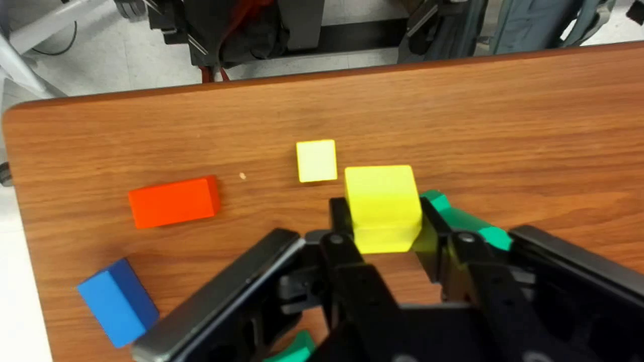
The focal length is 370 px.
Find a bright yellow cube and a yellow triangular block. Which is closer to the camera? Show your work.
Bright yellow cube: at (316, 161), depth ≈ 28.3 cm
Yellow triangular block: at (383, 206), depth ≈ 15.5 cm
Compare the depths: 15.5 < 28.3
Closer: yellow triangular block
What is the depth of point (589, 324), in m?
0.10
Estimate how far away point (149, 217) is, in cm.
28.4
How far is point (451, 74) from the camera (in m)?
0.31
